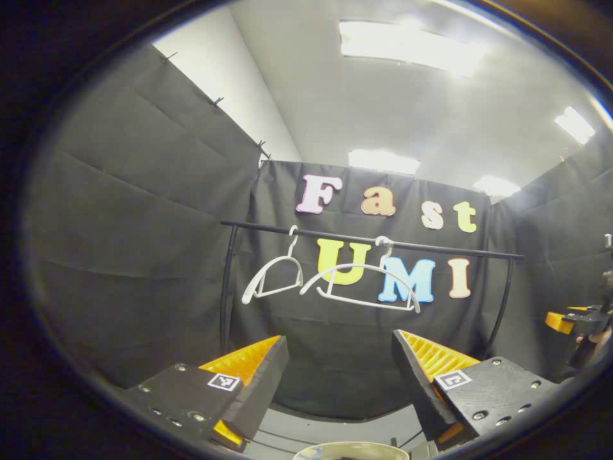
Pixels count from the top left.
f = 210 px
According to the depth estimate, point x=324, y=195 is 1.40 metres from the camera.
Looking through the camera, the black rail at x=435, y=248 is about 0.48 metres away.
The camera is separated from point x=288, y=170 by 1.49 metres.
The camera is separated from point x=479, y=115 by 1.34 metres.
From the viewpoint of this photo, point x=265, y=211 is 1.39 metres away.
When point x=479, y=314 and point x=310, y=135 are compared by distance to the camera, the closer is point x=479, y=314.
